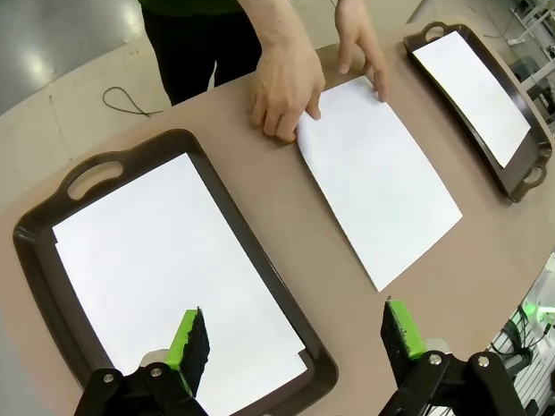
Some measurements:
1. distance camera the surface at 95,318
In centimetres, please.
34.2 cm.
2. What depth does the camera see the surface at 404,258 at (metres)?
0.446 m.
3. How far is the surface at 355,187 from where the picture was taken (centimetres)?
45.9 cm.
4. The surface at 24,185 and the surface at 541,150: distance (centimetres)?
191.1 cm.
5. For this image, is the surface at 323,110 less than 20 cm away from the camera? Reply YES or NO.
NO.
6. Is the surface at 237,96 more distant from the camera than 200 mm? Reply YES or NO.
YES.
